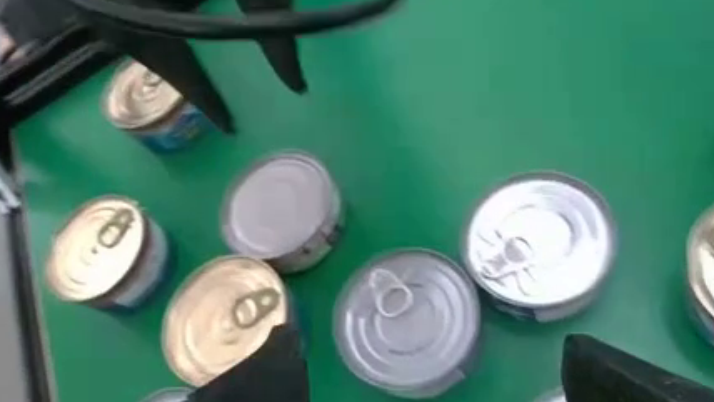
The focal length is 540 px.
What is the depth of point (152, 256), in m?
0.396
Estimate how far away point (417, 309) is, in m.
0.316
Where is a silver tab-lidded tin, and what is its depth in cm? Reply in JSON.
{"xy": [406, 319], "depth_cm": 31.6}
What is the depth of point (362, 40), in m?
0.464
